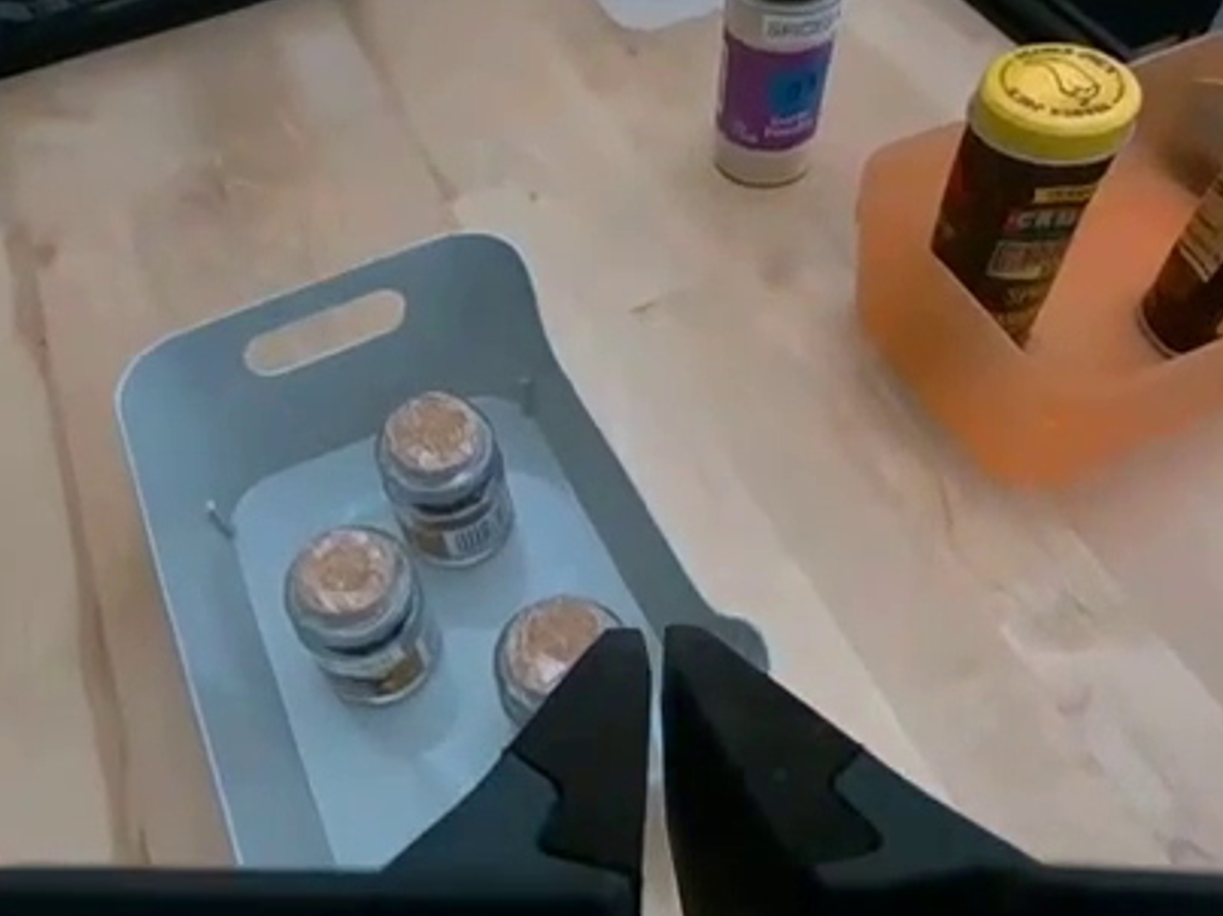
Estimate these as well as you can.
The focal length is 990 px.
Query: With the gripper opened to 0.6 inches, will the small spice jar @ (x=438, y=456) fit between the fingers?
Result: No.
